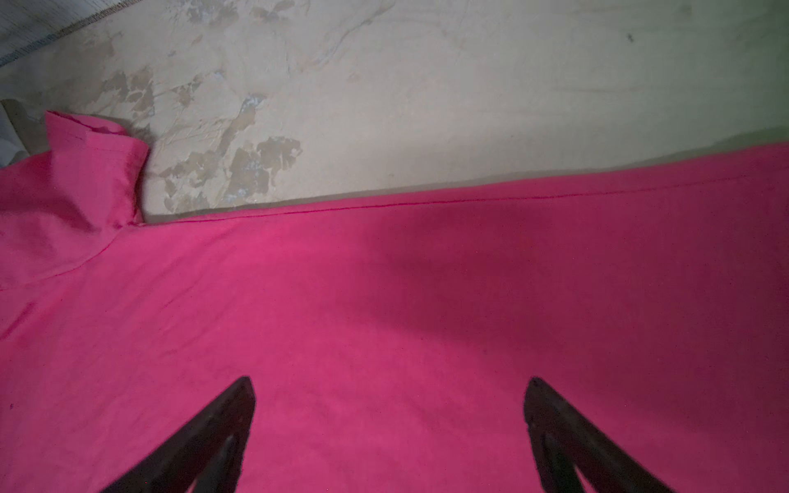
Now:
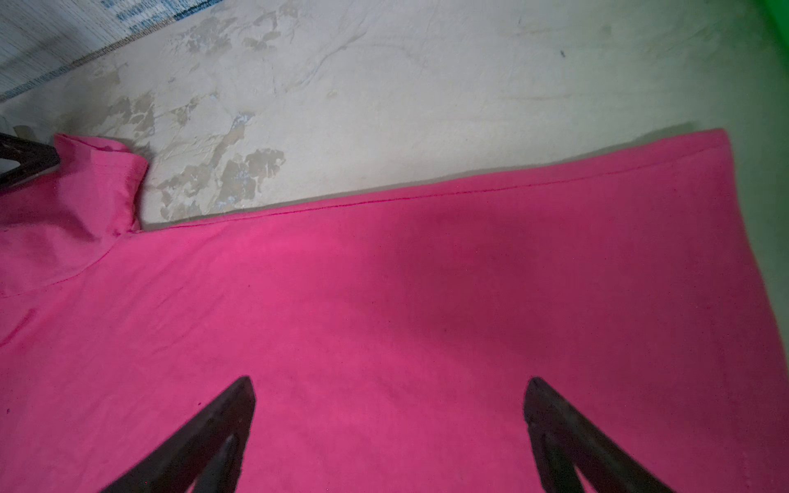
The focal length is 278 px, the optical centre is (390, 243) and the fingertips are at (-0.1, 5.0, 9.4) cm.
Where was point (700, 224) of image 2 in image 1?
out of view
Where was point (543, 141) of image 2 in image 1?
[604, 142]
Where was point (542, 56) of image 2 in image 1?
[605, 40]
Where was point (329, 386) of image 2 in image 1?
[354, 403]
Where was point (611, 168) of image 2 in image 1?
[685, 177]
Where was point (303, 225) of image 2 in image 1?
[323, 226]
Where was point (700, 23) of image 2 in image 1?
out of view
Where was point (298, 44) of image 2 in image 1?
[315, 16]
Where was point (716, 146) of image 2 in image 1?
out of view
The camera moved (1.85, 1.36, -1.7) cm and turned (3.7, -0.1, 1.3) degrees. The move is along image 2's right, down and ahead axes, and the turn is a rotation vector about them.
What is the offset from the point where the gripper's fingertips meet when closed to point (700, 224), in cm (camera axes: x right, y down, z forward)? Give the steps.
Same point in image 1: out of view, so can't triangulate
Depth by eye ≈ 12.7 cm
Right of the camera ≈ 14.3 cm
Down from the camera ≈ -0.8 cm
Offset = (right, down, depth) − fingertips = (14.3, -0.8, 12.7) − (-0.1, 5.0, 9.4) = (14.4, -5.8, 3.3) cm
Would the fingertips close on that exact spot? no
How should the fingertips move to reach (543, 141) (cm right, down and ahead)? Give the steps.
Same point in image 1: (604, 142)
Lens distortion: small
Without the rotation = (604, 142) rotated by (-3.7, 0.1, -1.3) degrees = (598, 157)
Parallax in x = 598 − 543 = 55 px
Pixels from centre = 598 − 390 = 208 px
Depth = (focal length × move right − pixels from centre × move ahead) ÷ parallax = (278 × 1.85 − 208 × (-1.7)) ÷ 55 = (514.3 − (-353.6)) ÷ 55 = 867.9 ÷ 55 = 15.8 cm
Right of the camera ≈ 8.8 cm
Down from the camera ≈ -5.4 cm
Offset = (right, down, depth) − fingertips = (8.8, -5.4, 15.8) − (-0.1, 5.0, 9.4) = (8.9, -10.4, 6.4) cm
Would the fingertips close on that exact spot? no
